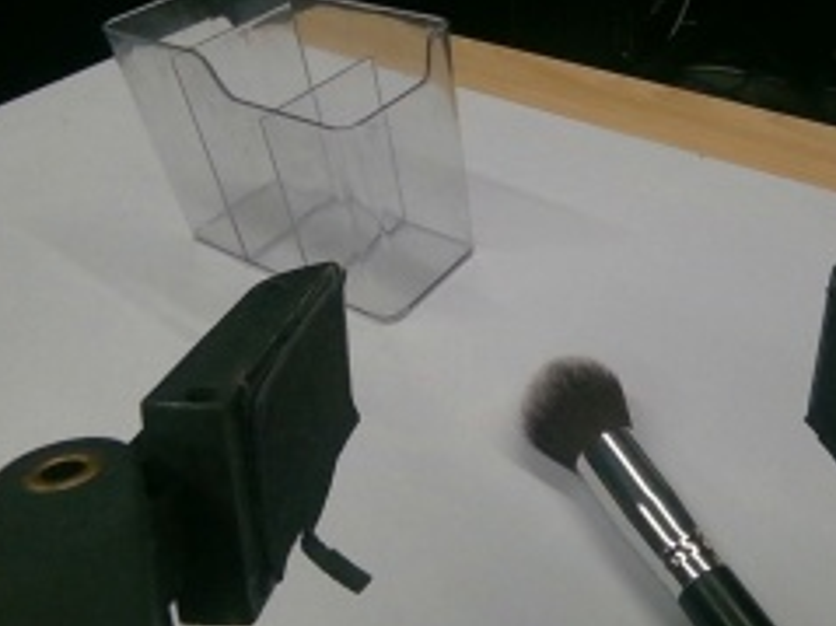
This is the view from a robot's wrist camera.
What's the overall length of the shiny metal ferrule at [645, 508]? A ruler laid along the shiny metal ferrule at [645, 508] would read about 4.6 centimeters.
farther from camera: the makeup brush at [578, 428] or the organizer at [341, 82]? Comparing the makeup brush at [578, 428] with the organizer at [341, 82], the object at greater depth is the organizer.
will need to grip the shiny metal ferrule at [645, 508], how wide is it The width of the shiny metal ferrule at [645, 508] is 1.8 centimeters.
